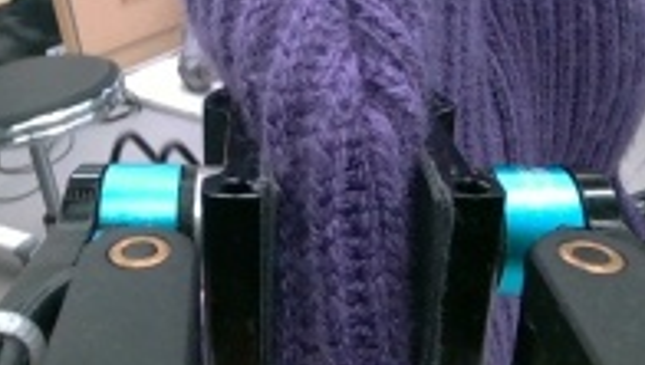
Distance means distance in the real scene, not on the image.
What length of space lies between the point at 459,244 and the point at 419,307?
10 mm

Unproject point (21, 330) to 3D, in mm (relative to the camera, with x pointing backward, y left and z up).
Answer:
(-66, 28, -14)

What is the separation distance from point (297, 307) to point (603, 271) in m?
0.034

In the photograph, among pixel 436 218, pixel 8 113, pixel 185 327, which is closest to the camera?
pixel 185 327

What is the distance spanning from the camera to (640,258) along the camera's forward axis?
0.251ft

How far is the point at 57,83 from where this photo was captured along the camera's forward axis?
3.541 ft

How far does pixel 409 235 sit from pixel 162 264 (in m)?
0.031

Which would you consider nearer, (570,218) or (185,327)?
(185,327)

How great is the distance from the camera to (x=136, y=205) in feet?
0.277

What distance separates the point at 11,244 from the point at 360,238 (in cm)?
173.2

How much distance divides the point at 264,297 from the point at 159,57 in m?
2.986

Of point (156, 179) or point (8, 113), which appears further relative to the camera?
point (8, 113)

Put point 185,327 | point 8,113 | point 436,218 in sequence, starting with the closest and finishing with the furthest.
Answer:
point 185,327 < point 436,218 < point 8,113

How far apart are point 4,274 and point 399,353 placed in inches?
69.22

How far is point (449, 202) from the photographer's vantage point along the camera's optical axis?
8.1 centimetres

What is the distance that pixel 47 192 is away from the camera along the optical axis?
46.15 inches

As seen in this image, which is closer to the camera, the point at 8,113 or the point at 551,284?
the point at 551,284

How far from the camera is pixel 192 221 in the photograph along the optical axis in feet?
0.278

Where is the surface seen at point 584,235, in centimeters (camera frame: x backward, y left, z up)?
(-7.9, -2.7, -0.5)

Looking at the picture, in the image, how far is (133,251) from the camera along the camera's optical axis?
0.243 ft

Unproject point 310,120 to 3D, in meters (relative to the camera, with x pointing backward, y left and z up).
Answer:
(-0.085, 0.002, 0.007)

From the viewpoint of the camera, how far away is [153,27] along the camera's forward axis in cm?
292.3

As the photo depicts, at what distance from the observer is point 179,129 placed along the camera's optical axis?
7.685ft
